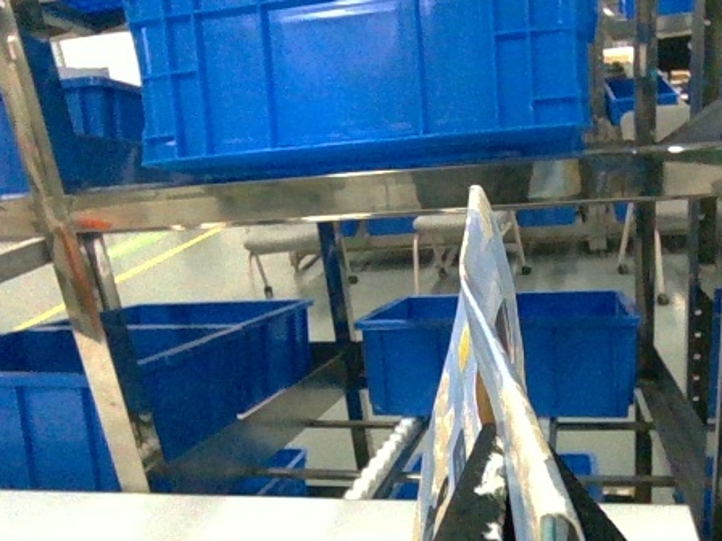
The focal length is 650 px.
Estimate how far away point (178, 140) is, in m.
0.58
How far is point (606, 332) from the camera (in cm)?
104.7
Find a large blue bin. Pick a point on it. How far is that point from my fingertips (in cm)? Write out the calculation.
Where the fingertips would meet: at (503, 448), depth ≈ 10.0 cm
Large blue bin: at (368, 45), depth ≈ 54.6 cm
Ahead = object depth - fingertip depth = 54.6 - 10.0 = 44.6 cm
Right of the fingertips ≈ -7.5 cm
Down from the fingertips ≈ -23.8 cm
Total distance = √(ahead² + right² + down²) = √(44.6² + (-7.5)² + (-23.8)²) = 51.1 cm
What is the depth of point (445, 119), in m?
0.54
